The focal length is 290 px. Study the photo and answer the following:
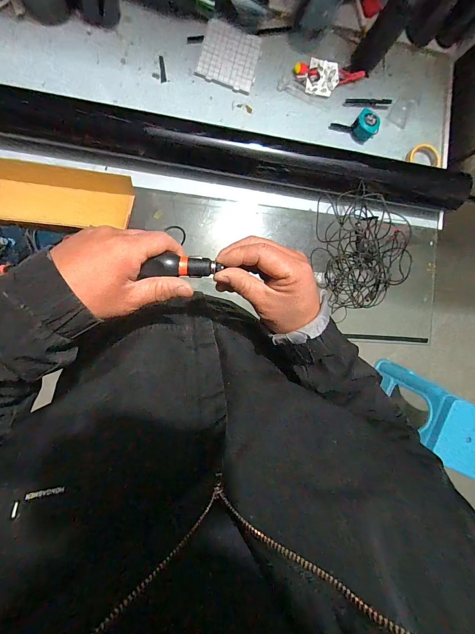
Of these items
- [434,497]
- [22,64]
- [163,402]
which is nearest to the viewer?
[163,402]

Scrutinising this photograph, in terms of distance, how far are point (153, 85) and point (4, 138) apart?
16.30 inches

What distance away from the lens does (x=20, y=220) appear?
64.5cm

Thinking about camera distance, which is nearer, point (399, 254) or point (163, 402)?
point (163, 402)

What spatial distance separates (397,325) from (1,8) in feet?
4.490

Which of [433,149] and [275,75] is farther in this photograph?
[433,149]

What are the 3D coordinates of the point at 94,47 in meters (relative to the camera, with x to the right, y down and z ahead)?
(-0.346, -0.653, 0.683)

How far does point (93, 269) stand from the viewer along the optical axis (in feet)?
0.797

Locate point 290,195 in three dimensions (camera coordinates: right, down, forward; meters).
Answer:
(0.147, -0.335, 0.796)

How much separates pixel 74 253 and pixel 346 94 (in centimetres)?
87.8

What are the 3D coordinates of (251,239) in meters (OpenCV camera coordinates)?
(0.014, -0.080, 0.299)

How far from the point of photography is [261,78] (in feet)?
2.430

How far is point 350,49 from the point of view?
0.779 meters

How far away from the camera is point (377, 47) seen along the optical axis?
73.3cm

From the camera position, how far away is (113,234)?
25.7 cm

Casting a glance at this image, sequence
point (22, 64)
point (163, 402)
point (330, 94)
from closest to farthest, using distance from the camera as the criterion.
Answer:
1. point (163, 402)
2. point (22, 64)
3. point (330, 94)

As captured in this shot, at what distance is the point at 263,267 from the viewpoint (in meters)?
0.282

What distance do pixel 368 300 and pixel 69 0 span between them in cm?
101.1

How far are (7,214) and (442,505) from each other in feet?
2.869

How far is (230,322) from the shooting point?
0.397 m

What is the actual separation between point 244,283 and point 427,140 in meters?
0.889

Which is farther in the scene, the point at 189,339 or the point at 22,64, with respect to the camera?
the point at 22,64

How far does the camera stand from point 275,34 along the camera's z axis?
28.43 inches
